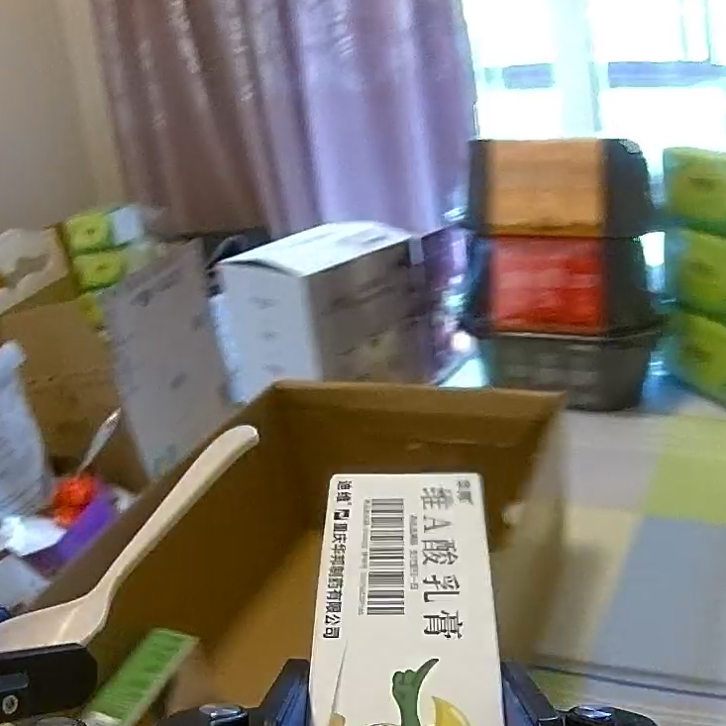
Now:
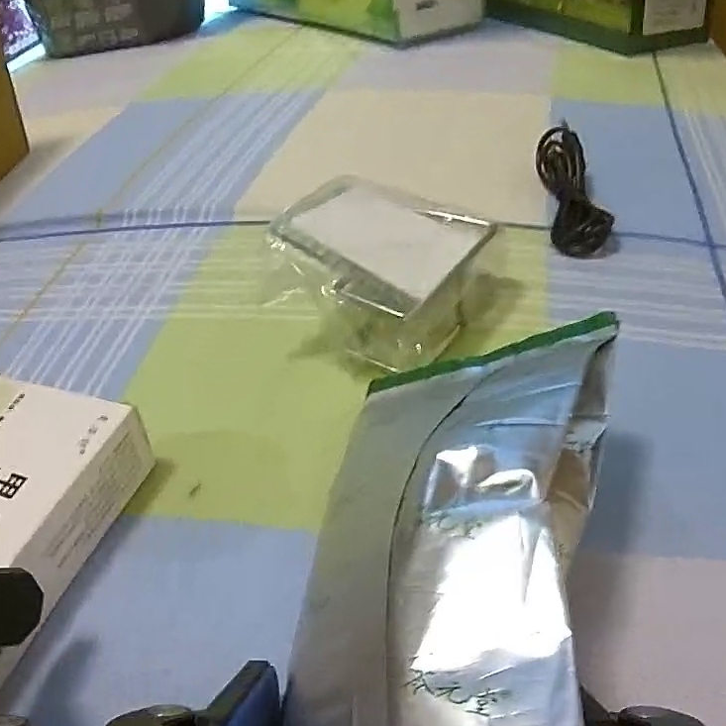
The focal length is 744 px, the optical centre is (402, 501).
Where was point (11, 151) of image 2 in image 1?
[560, 560]
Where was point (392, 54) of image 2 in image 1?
out of view
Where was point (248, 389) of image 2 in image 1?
out of view
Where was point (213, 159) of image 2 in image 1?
out of view
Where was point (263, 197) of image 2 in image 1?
out of view
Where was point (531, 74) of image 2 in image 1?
out of view
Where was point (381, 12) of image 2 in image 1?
out of view
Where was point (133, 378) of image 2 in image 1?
out of view
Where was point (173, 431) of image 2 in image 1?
out of view
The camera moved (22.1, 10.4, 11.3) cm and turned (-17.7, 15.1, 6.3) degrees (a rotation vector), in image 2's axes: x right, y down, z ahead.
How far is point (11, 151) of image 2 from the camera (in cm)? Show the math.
Match in image 1: (560, 560)
Lens distortion: too large to triangulate
Depth by eye ≈ 38.9 cm
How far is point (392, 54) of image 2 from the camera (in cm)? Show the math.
Match in image 1: out of view, so can't triangulate
Depth by eye ≈ 47.5 cm
